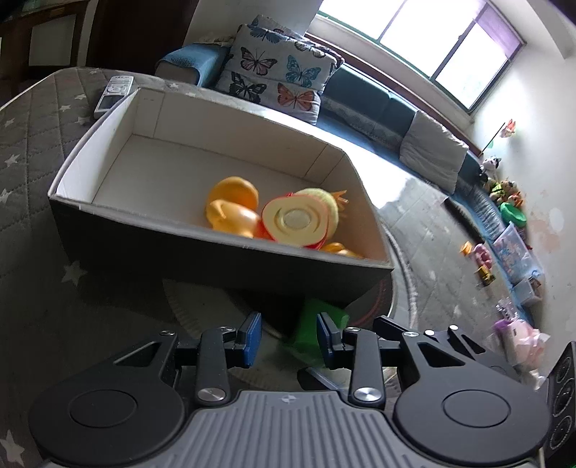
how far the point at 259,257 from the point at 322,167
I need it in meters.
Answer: Roughly 0.207 m.
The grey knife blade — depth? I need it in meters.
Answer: I'd need a view that shows the grey knife blade, and this one doesn't.
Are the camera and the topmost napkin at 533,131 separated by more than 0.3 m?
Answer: I don't see the topmost napkin anywhere in the frame.
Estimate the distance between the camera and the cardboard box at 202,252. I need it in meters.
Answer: Roughly 0.165 m.
